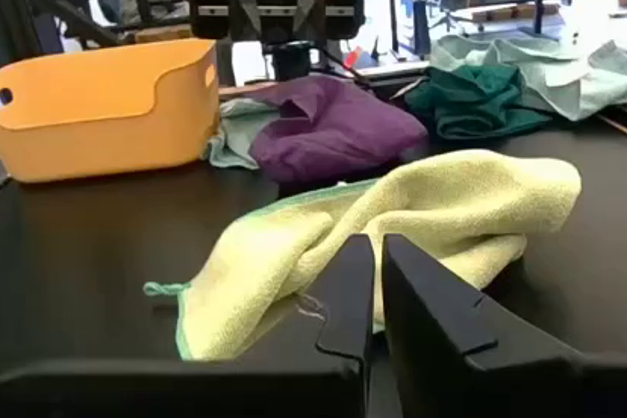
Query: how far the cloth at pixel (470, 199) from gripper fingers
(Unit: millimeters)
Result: 230 mm.
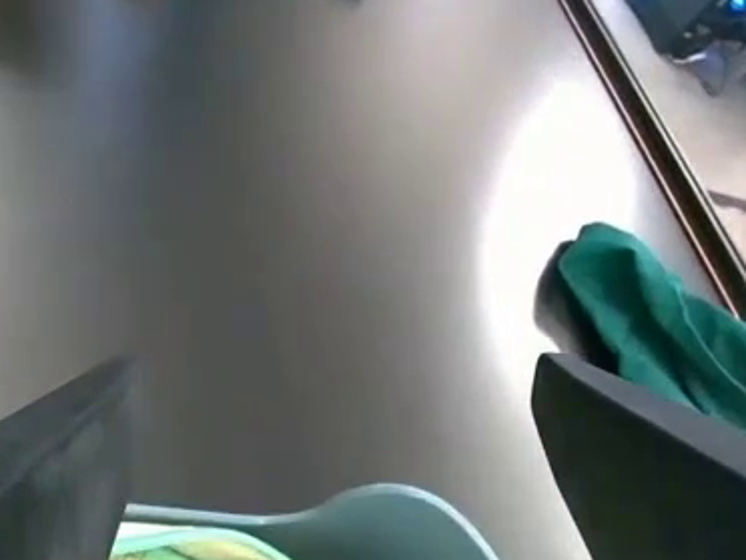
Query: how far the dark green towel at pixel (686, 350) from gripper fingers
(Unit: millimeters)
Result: 415 mm.
